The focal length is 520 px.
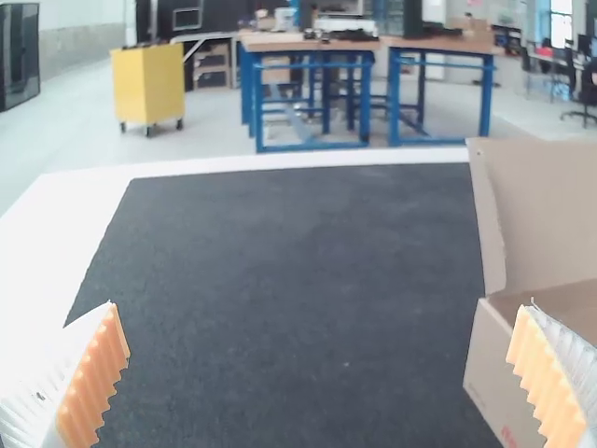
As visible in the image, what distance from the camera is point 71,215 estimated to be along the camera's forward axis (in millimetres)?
783

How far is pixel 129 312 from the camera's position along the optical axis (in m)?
0.52

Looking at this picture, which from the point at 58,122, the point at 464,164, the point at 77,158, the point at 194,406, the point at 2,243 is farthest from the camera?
the point at 58,122

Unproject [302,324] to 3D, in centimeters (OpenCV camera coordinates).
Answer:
(-1.9, 9.1, 50.9)

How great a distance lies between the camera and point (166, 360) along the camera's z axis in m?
0.45

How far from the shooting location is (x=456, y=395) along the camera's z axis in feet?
1.34

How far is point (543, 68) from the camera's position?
592.8 centimetres

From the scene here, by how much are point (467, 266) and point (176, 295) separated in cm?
35.4

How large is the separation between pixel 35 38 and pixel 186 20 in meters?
2.11

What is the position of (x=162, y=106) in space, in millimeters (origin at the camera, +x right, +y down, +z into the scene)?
(-1362, -1082, 4117)

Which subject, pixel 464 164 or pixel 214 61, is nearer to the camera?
pixel 464 164

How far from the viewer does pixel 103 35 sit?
631.9 cm

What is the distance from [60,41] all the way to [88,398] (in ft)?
23.34

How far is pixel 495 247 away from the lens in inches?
13.54

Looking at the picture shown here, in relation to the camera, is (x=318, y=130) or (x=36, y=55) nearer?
(x=318, y=130)

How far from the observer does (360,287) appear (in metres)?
0.58

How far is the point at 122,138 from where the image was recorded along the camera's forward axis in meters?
3.98

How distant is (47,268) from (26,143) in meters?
4.31

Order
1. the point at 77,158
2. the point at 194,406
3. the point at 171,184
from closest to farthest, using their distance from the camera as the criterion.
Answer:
the point at 194,406
the point at 171,184
the point at 77,158

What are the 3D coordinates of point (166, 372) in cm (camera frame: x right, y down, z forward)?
(-13.9, 12.5, 42.9)

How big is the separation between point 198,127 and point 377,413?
4.13 m

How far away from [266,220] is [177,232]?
13.2cm
